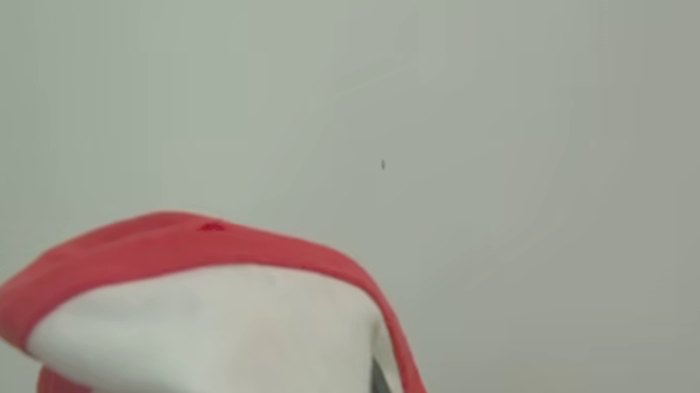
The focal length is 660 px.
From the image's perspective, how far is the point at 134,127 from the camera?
630 mm

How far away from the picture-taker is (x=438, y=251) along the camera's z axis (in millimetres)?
618

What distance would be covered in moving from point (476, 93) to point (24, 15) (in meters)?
0.42

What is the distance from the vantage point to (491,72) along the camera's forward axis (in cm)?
60.1

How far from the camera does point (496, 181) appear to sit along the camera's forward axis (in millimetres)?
609

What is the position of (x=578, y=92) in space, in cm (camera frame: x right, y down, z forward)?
(19.6, -8.8, 59.7)

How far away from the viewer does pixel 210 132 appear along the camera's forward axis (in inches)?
24.61

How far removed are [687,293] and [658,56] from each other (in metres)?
0.21

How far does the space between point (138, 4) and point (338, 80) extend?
0.19 metres

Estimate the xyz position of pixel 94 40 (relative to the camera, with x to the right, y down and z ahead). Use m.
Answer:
(-0.237, -0.141, 0.626)

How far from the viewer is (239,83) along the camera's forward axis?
0.62 meters

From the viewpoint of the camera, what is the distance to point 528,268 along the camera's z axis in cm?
61.3

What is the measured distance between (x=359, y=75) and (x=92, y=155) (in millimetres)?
265

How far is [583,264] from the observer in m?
0.61
